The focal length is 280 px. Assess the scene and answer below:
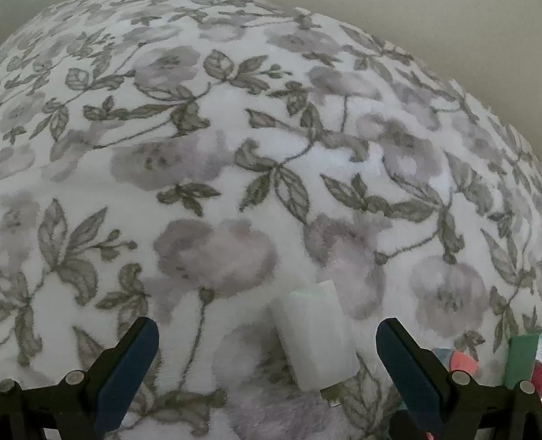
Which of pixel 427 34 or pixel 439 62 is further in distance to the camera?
pixel 439 62

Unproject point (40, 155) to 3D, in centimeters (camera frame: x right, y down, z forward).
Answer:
(-18.4, -5.7, 15.9)

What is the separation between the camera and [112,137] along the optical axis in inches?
6.68

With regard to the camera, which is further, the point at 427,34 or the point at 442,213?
the point at 427,34

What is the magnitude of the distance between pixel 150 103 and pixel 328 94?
0.466 ft

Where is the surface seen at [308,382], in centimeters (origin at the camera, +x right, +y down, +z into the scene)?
(1.5, 6.3, 9.3)

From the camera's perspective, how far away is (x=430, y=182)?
0.182m

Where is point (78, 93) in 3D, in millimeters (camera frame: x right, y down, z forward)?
(-175, -121, 187)

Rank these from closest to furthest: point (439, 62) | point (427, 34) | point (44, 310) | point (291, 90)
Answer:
point (44, 310), point (291, 90), point (427, 34), point (439, 62)

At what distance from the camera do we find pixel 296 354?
0.314 feet

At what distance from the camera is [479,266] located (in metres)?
0.164

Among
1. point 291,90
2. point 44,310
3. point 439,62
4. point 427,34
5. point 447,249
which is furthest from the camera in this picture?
point 439,62

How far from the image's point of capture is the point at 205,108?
0.187 meters

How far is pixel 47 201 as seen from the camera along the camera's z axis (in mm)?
143

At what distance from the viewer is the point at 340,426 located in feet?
0.382

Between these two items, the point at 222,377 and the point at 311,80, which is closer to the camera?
the point at 222,377

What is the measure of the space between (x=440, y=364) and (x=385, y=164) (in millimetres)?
142

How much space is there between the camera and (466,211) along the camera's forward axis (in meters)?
0.181

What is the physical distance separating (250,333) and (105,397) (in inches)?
3.37

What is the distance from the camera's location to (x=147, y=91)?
191 millimetres

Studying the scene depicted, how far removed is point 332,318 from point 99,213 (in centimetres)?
14.5

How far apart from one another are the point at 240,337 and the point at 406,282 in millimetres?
105

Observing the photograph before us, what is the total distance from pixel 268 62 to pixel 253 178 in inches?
4.98
